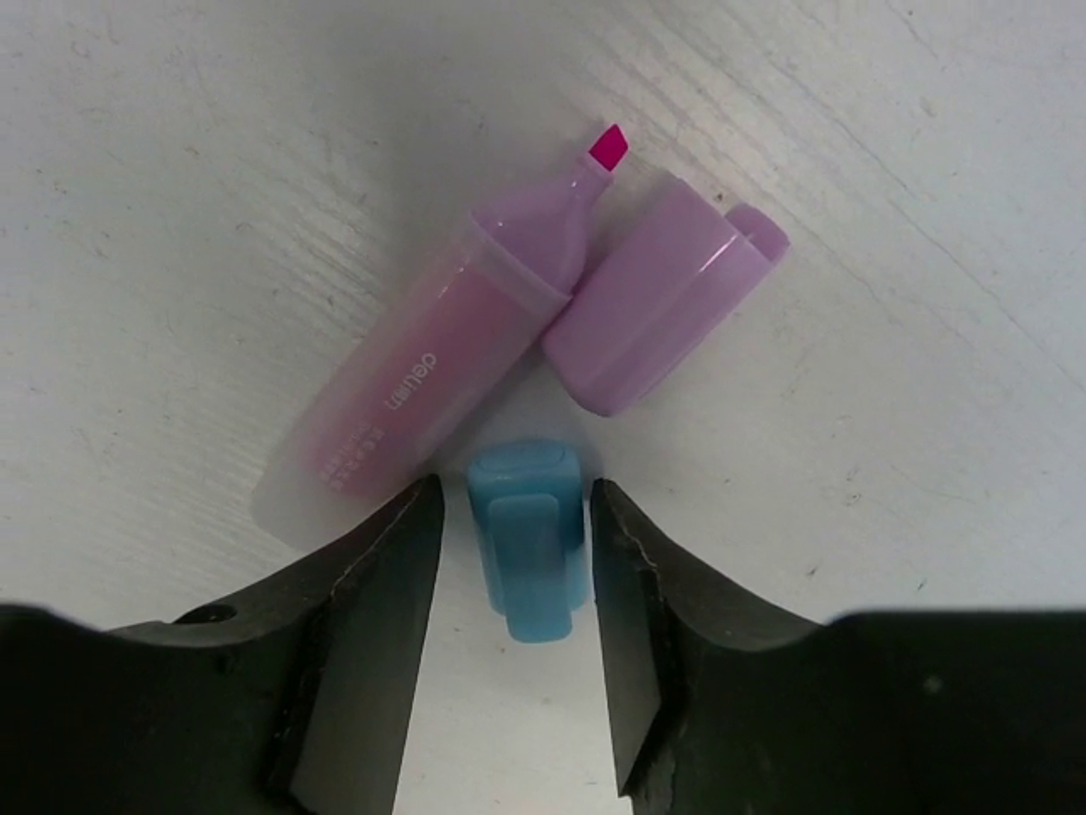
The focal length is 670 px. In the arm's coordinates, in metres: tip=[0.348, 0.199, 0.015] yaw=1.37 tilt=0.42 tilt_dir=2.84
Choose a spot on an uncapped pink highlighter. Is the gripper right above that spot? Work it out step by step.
Uncapped pink highlighter: at (416, 393)
Where the gripper would land: (515, 491)
Offset right in the image ≈ -0.017 m
Offset up in the image ≈ 0.030 m
Image right, in the arm's axes = (cos(yaw), sin(yaw)) = (cos(1.37), sin(1.37)) = (0.199, 0.980)
Image up, in the arm's axes = (-sin(yaw), cos(yaw)) = (-0.980, 0.199)
Move = offset right · image right + offset up · image up = -0.017 · (0.199, 0.980) + 0.030 · (-0.980, 0.199) = (-0.033, -0.011) m
New position = tip + move = (0.348, 0.199) + (-0.033, -0.011) = (0.315, 0.188) m
Length of the move = √((-0.033)² + (-0.011)²) = 0.035 m
Lined up (within 0.02 m)? 0.035 ≥ 0.02, so no
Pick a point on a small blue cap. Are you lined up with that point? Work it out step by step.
Small blue cap: at (530, 544)
Where the gripper would land: (515, 491)
Offset right in the image ≈ 0.004 m
Offset up in the image ≈ -0.003 m
Image right, in the arm's axes = (cos(yaw), sin(yaw)) = (cos(1.37), sin(1.37)) = (0.199, 0.980)
Image up, in the arm's axes = (-sin(yaw), cos(yaw)) = (-0.980, 0.199)
Move = offset right · image right + offset up · image up = 0.004 · (0.199, 0.980) + (-0.003) · (-0.980, 0.199) = (0.004, 0.003) m
New position = tip + move = (0.348, 0.199) + (0.004, 0.003) = (0.352, 0.202) m
Length of the move = √(0.004² + 0.003²) = 0.005 m
Lined up (within 0.02 m)? 0.005 < 0.02, so yes
